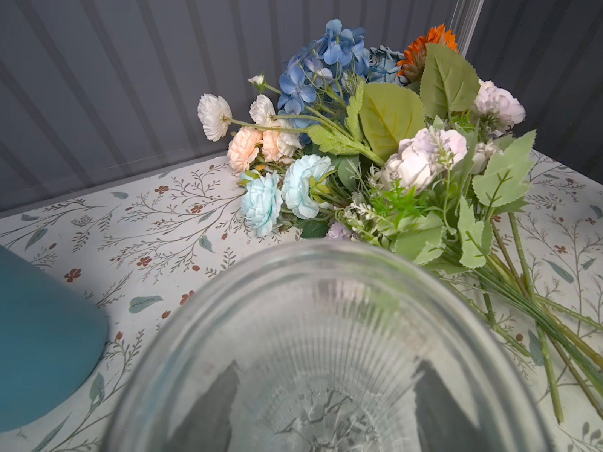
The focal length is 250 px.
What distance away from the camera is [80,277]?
308 millimetres

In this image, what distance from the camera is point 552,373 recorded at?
20.1 cm

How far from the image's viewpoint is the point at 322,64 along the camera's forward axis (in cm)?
32.8

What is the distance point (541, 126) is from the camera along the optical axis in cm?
45.8

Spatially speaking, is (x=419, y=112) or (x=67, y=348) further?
(x=419, y=112)

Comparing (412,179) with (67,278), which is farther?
(67,278)

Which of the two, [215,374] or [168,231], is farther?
[168,231]

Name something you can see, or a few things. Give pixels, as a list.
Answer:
- vase wall [314, 274]

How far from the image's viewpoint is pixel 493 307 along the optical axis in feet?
0.818

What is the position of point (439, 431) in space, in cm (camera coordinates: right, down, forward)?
(3.8, 5.3, 6.6)

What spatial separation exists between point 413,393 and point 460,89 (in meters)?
0.360

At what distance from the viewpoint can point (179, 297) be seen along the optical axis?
285 millimetres

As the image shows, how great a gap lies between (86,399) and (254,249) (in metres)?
0.186

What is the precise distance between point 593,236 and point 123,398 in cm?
48.1

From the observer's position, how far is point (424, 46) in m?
0.352

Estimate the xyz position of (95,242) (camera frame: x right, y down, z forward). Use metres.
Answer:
(-0.254, 0.019, 0.342)

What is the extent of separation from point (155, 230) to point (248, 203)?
0.137 meters

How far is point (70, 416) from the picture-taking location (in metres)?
0.222
